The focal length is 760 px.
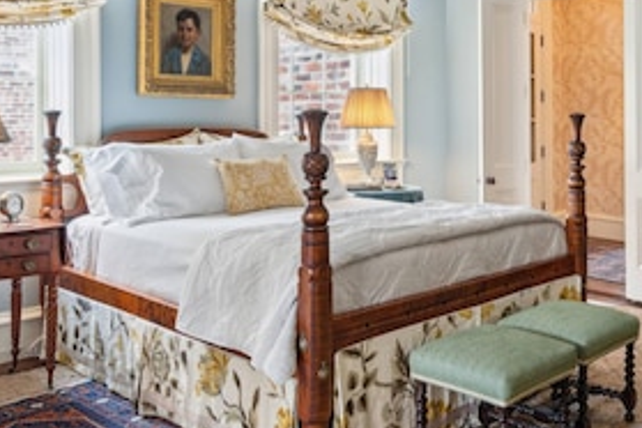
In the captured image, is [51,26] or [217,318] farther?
[51,26]

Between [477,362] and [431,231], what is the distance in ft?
2.21

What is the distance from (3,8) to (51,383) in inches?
73.8

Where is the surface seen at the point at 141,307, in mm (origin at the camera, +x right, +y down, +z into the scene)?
(-735, 376, 3496)

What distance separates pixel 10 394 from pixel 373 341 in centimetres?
196

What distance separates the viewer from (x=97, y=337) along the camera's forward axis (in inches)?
158

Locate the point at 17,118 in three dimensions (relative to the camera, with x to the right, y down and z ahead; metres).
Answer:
(-1.61, -0.54, 4.43)

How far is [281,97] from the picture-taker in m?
5.43

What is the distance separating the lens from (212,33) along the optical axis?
16.1ft

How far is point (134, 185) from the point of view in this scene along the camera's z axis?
4.04m

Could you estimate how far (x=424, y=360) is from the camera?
109 inches

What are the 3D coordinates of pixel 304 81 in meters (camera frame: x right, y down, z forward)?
(-0.11, -0.97, 5.57)

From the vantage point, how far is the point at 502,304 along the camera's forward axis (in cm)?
337

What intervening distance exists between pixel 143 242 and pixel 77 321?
2.84 ft

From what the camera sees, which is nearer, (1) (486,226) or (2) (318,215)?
(2) (318,215)

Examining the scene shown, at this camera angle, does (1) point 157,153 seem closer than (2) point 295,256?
No

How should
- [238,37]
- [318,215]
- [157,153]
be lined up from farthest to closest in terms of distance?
[238,37]
[157,153]
[318,215]

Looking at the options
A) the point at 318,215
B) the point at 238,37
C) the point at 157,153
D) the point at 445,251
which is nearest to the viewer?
the point at 318,215

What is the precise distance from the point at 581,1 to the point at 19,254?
5.88 meters

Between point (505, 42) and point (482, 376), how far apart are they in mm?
3519

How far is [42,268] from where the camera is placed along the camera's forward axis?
3.89m

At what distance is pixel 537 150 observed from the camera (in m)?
5.98

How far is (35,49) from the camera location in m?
4.43
